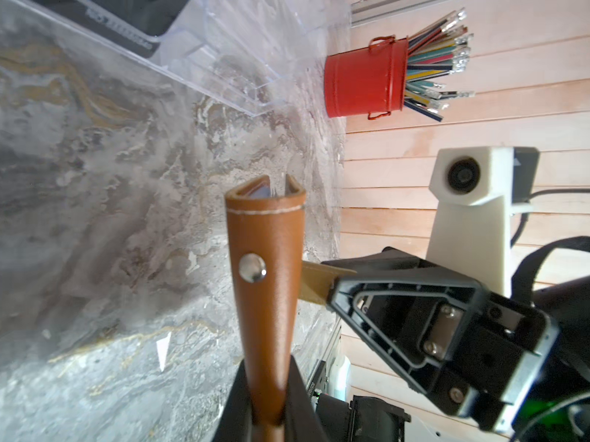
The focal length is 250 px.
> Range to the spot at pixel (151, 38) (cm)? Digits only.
10.2
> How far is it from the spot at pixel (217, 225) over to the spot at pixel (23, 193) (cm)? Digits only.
10.5
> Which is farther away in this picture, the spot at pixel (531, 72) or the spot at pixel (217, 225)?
spot at pixel (531, 72)
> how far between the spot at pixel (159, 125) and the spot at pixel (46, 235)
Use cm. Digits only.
7.0
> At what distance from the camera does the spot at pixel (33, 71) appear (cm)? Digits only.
7.6
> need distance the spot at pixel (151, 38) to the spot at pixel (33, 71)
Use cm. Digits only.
4.5
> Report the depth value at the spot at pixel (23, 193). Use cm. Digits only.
7.4
